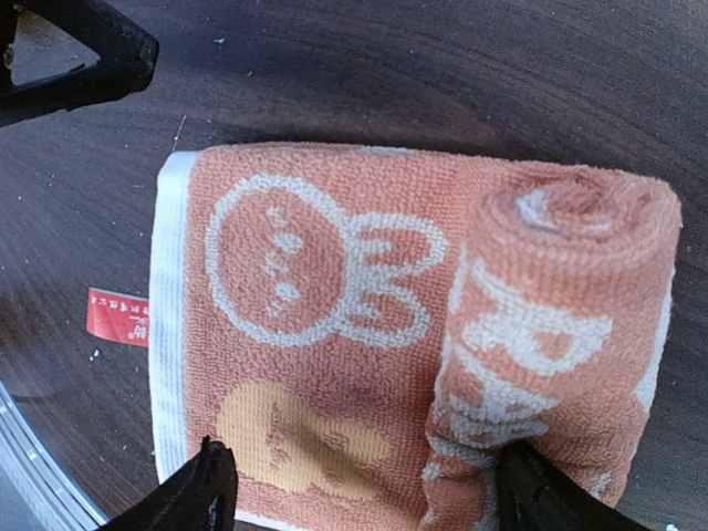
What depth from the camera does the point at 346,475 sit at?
10.3 cm

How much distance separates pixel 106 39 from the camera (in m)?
0.072

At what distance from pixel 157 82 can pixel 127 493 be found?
219 millimetres

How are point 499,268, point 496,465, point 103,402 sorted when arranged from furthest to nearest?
1. point 103,402
2. point 496,465
3. point 499,268

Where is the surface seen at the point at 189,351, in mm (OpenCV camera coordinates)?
(-55, 28, 110)

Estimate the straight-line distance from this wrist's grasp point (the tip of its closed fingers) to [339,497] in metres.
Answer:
0.024

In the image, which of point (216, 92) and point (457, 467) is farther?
point (216, 92)

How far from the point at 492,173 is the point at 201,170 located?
79mm

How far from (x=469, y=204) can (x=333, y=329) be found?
0.160 feet

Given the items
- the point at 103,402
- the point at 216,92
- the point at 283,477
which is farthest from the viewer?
the point at 103,402

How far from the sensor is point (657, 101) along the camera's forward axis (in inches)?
3.32

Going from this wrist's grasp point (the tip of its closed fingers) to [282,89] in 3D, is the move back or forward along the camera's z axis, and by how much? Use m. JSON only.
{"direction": "forward", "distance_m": 0.030}

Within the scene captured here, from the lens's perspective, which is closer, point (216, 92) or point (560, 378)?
point (560, 378)

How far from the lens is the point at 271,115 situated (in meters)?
0.123

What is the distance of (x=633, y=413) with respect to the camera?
65 mm

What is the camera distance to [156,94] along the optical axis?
0.142 meters

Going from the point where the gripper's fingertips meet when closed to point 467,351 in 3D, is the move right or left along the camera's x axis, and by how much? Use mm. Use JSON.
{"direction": "right", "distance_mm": 20}

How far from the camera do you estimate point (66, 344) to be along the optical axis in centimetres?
16.8

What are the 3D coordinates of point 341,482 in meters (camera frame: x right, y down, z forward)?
(-0.006, 0.068, 0.103)

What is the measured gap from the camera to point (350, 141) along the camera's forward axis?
0.115 m

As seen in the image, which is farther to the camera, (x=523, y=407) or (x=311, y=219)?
(x=311, y=219)

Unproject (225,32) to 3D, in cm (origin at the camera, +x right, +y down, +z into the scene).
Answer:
(-5.6, -9.7, 13.0)

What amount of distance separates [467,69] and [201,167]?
0.086 meters

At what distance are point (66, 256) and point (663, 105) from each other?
0.901 ft

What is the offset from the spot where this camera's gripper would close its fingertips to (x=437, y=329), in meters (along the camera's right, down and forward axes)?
(0.018, -0.038, 0.003)

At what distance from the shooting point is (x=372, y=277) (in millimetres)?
97
